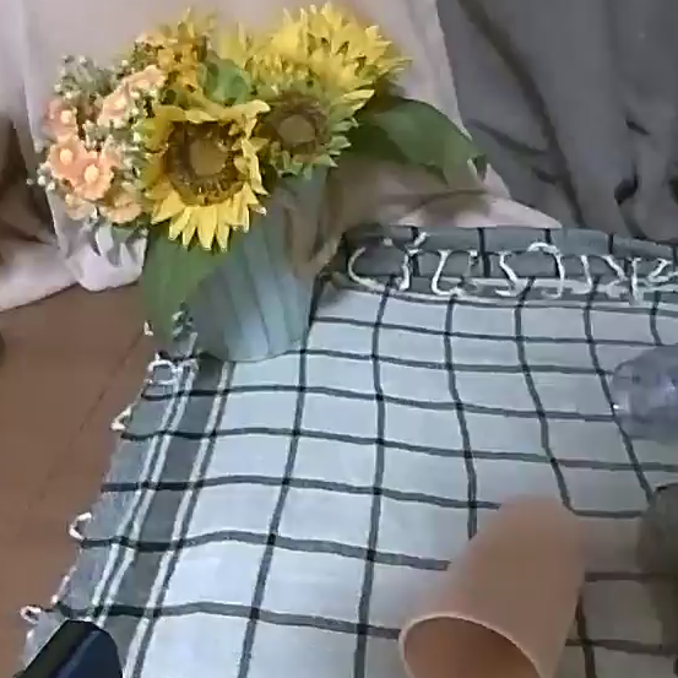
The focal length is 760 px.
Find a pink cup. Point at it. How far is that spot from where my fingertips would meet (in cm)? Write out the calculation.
Where the fingertips would meet: at (427, 608), depth ≈ 13.1 cm
Pink cup: at (522, 622), depth ≈ 32.8 cm
Forward = object depth - fingertip depth = 32.8 - 13.1 = 19.7 cm
Right of the fingertips ≈ 4.2 cm
Down from the fingertips ≈ 5.9 cm
Total distance = √(forward² + right² + down²) = √(19.7² + 4.2² + 5.9²) = 21.0 cm
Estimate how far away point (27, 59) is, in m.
0.545
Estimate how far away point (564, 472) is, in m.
0.502
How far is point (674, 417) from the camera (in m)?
0.532
